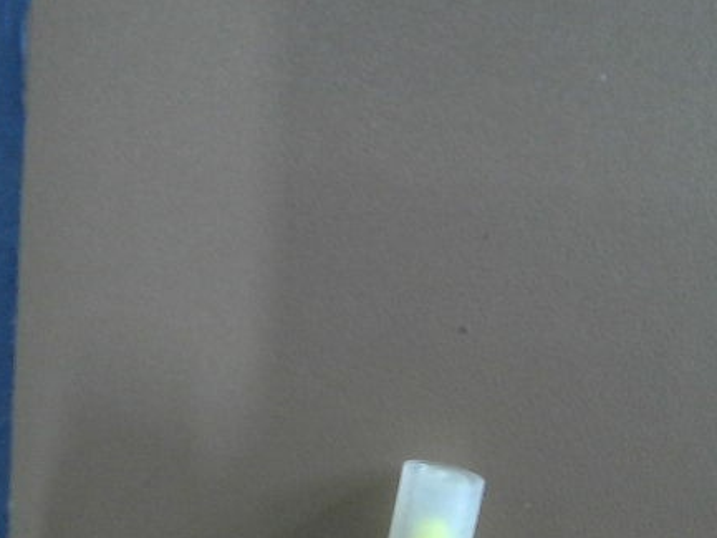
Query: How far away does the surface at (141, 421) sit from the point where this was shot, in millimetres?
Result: about 152 mm
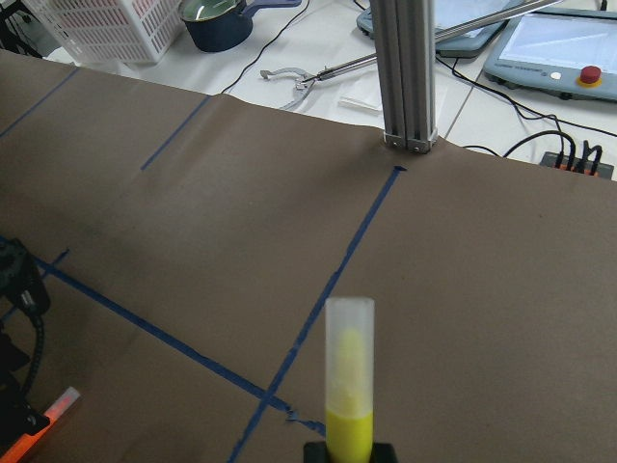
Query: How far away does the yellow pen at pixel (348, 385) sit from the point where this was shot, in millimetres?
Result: about 133 mm
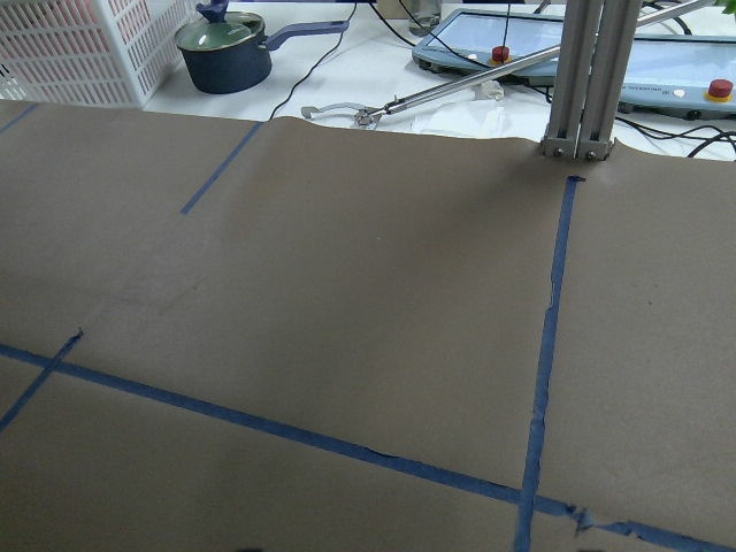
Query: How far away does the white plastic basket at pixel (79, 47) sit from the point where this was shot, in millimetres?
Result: about 902 mm
